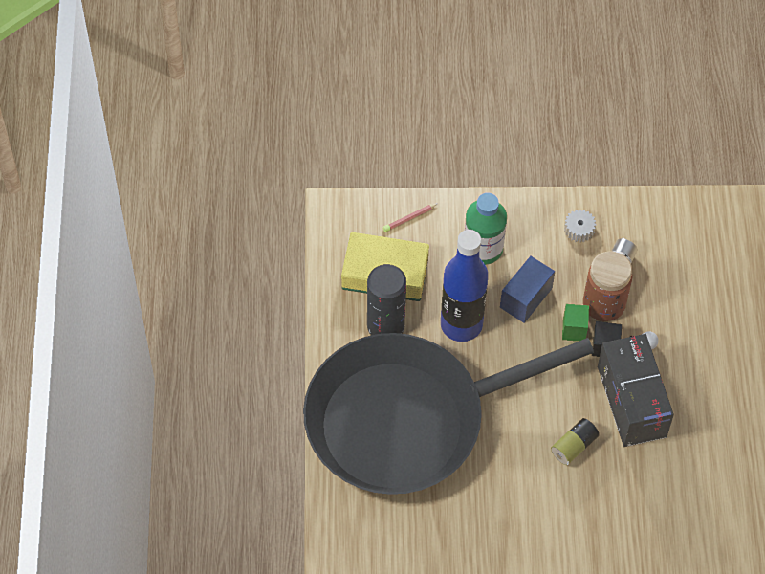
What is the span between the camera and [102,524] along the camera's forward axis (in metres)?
2.788

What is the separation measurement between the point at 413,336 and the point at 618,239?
1.107 feet

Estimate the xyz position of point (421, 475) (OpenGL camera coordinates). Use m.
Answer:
(0.052, -0.254, -2.772)

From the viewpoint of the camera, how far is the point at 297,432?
3.512m

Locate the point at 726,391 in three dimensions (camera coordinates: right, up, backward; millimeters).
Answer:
(474, -144, -2842)

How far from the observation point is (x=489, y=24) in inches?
154.82

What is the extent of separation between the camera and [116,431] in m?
2.959

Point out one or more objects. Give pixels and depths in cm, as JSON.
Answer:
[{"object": "bottle", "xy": [464, 290], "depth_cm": 275.1}, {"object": "jar", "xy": [608, 286], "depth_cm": 280.6}]

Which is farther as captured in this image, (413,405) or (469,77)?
(469,77)

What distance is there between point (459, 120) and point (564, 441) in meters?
1.181

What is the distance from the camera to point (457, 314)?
2.808m

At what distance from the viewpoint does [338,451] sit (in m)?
2.789

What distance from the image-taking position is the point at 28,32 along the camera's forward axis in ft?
12.837

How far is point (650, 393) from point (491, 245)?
31.7 cm

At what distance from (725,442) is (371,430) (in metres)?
0.482

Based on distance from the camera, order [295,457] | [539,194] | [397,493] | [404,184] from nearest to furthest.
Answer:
[397,493] → [539,194] → [295,457] → [404,184]

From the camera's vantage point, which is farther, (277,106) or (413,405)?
(277,106)

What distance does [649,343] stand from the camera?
9.360 feet
